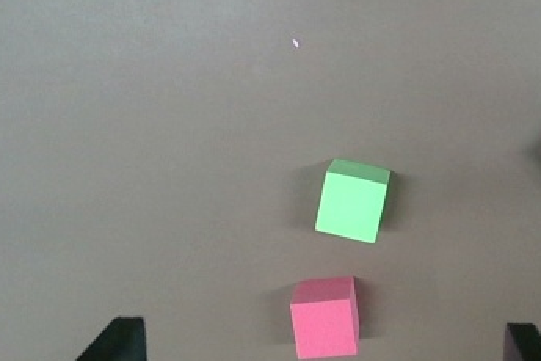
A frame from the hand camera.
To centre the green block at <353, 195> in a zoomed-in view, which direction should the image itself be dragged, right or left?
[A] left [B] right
A
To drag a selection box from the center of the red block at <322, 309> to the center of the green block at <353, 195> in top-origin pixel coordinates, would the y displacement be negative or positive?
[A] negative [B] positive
A
